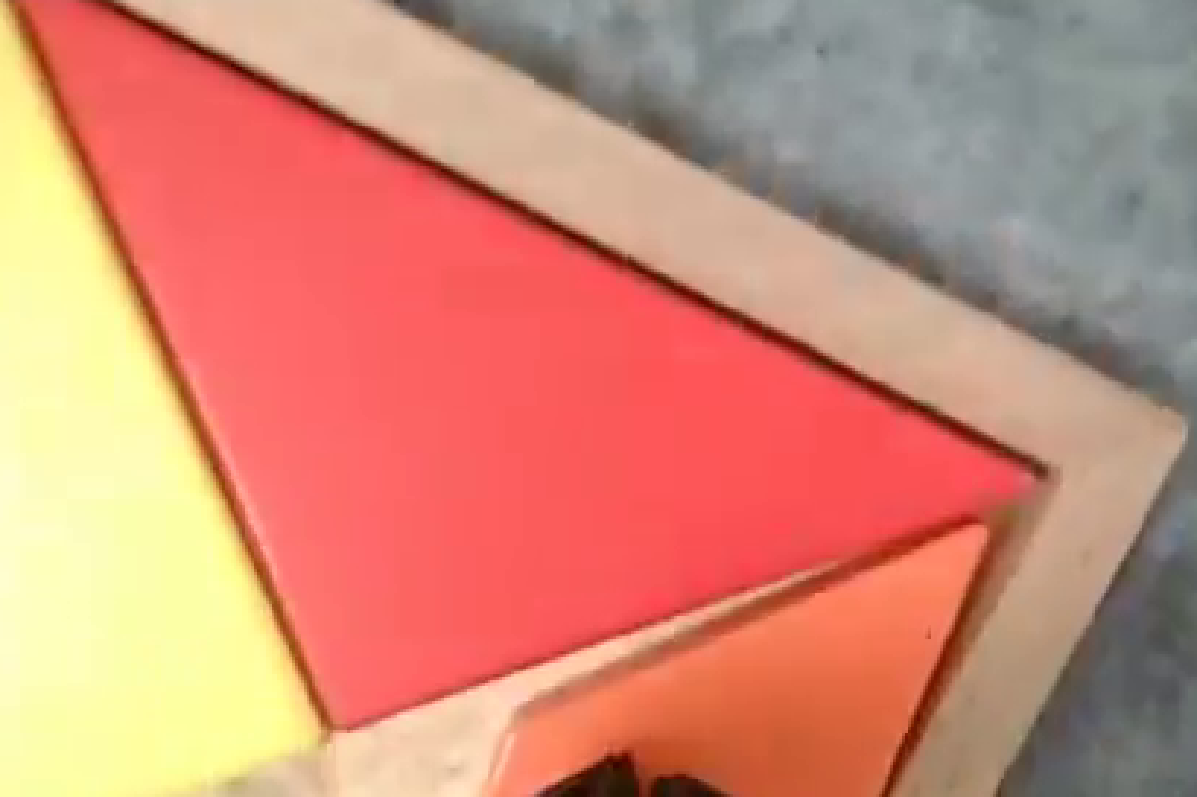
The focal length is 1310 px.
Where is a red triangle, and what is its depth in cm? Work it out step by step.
Pixel: (491, 418)
Edge pixels: (306, 669), (530, 220)
Apparent size = √((530 - 306)² + (669 - 220)²) = 502 px
Physical size ≈ 4.5 cm
Depth = focal length · physical size / apparent size = 1310 · 4.5 / 502 = 11.7 cm
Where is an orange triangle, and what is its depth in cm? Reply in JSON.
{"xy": [810, 707], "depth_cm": 12.6}
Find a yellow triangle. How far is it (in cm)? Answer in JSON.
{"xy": [24, 538], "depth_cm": 11.5}
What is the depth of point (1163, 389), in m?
0.129
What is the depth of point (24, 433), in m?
0.113
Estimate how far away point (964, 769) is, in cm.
12.8
